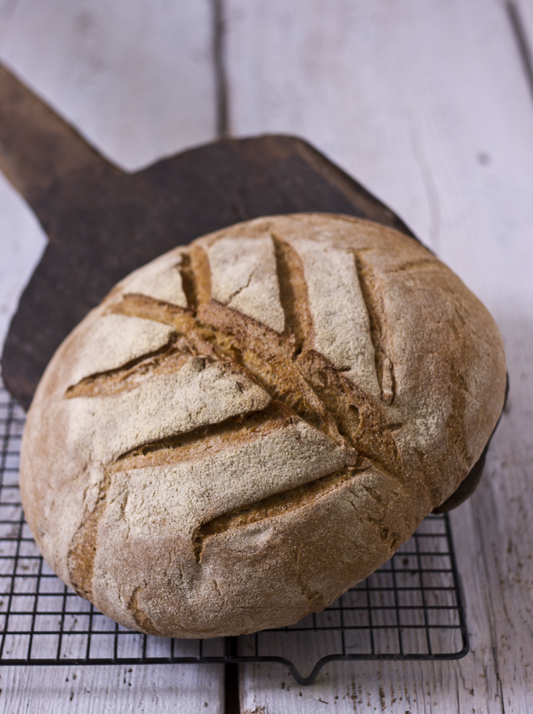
Does a 40 cm opening suffice to grasp the crusty bread crust near (256,425) across its width? (yes/no)
Yes.
depth of the crusty bread crust near (256,425)
(Unit: cm) Reply in plain English.
The photo places the crusty bread crust near (256,425) at a depth of 41.2 cm.
